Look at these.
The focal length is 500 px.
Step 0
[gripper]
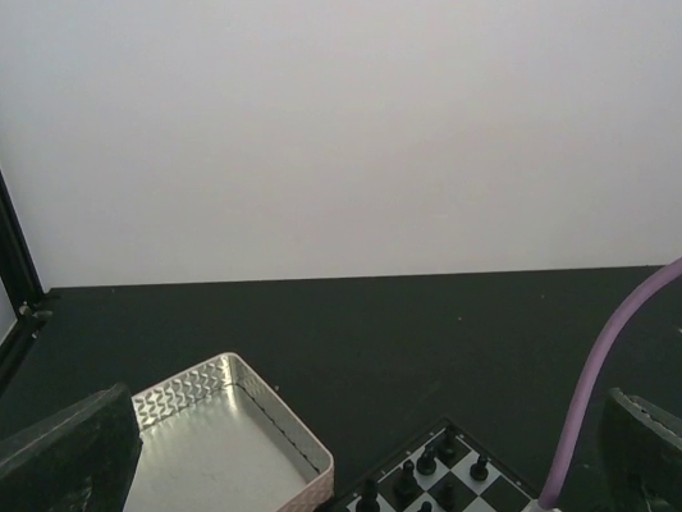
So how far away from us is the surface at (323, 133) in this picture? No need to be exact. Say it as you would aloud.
Six hundred twenty-six millimetres
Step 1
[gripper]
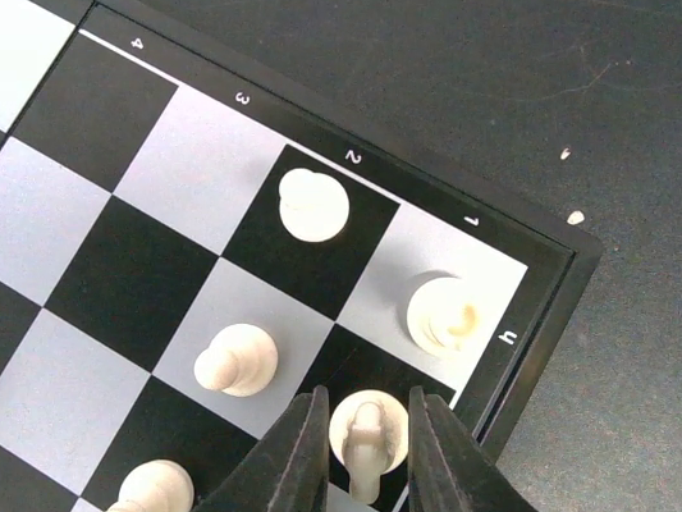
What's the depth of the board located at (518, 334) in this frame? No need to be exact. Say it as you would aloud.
One hundred twelve millimetres
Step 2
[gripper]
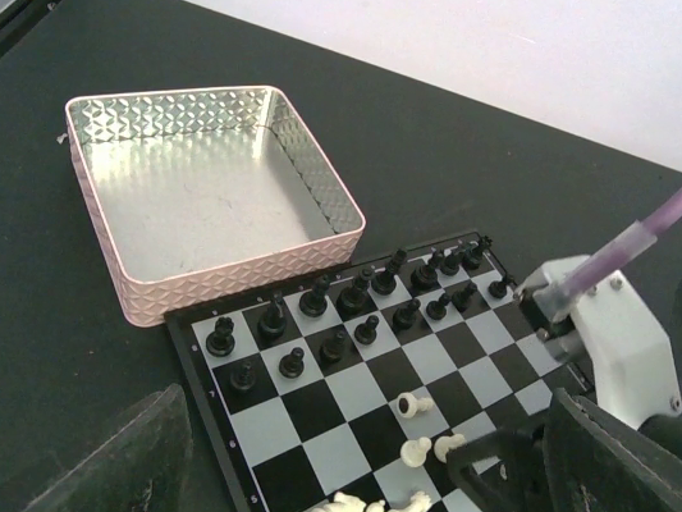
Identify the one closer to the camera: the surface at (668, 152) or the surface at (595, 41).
The surface at (595, 41)
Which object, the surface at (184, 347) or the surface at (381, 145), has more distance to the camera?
The surface at (381, 145)
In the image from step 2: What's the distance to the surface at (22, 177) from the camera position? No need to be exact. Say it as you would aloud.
Three hundred seventy-four millimetres
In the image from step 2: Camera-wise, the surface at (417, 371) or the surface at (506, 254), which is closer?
The surface at (417, 371)
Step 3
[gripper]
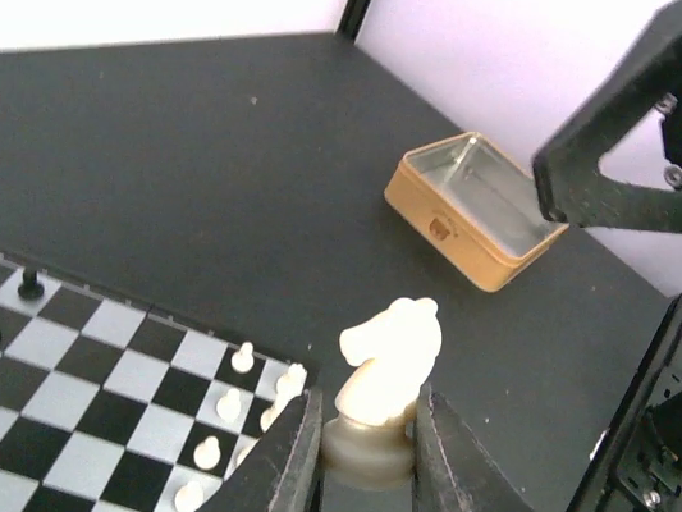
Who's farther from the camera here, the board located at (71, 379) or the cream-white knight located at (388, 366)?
The board
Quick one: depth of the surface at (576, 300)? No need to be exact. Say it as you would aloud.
Six hundred four millimetres
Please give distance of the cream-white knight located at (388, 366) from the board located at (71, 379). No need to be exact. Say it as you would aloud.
Three hundred fourteen millimetres
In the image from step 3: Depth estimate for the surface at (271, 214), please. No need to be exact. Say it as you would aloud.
Five hundred twenty-two millimetres
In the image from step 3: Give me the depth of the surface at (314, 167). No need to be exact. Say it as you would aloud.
Six hundred one millimetres
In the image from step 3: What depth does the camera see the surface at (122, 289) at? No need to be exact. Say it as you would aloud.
Three hundred eighty-eight millimetres
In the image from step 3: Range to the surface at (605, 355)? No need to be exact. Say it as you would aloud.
Five hundred fifty-five millimetres
